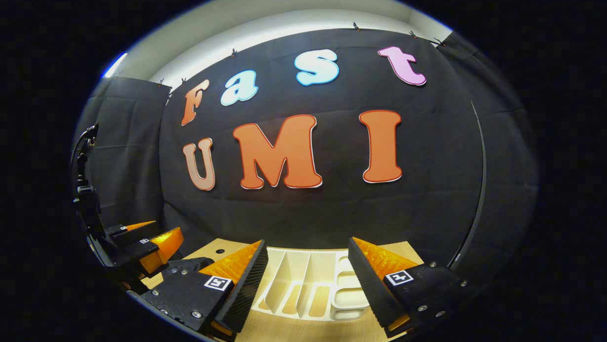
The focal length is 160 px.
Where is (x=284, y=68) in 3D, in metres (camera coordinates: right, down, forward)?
(-0.075, -0.478, 0.526)

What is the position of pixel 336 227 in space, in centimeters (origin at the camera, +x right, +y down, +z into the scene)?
(13.2, 25.4, 59.5)

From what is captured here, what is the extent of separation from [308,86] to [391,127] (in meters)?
0.334

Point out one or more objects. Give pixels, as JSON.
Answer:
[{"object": "white rack", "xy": [304, 286]}, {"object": "wooden table", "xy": [301, 336]}]

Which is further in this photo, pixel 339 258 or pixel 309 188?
pixel 309 188

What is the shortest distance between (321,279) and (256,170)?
51.8 centimetres

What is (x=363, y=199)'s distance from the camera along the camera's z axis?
53.7 cm

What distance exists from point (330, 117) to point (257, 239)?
712 mm

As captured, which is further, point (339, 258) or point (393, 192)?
point (393, 192)

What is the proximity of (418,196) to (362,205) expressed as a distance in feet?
0.747

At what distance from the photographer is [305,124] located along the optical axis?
530mm

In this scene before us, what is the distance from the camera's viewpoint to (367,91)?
45.9 centimetres

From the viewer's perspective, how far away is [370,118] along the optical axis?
1.540 ft

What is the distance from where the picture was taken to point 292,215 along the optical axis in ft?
2.057

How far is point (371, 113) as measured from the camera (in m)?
0.466

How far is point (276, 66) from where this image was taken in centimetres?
53.2

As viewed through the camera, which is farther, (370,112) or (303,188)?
(303,188)

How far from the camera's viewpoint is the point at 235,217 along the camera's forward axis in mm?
711
